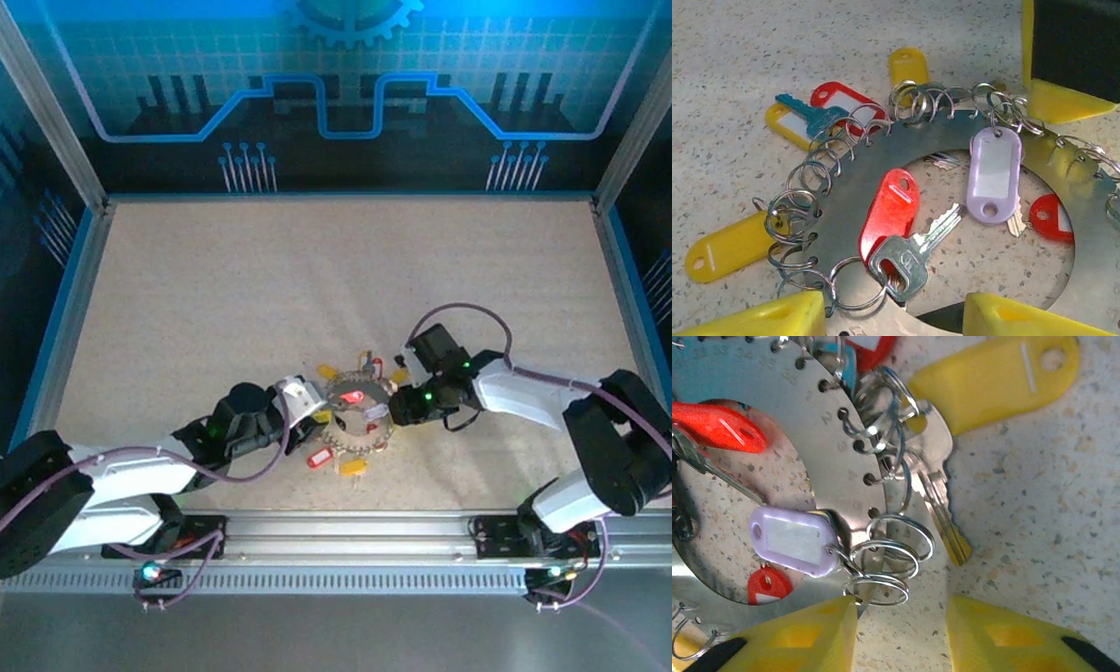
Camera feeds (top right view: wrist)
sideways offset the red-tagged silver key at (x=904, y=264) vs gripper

Approximately 4 mm to the right.

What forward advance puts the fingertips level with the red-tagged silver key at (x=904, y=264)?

62 mm from the fingertips.

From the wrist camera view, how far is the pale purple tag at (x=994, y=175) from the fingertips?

Distance is 109 mm.

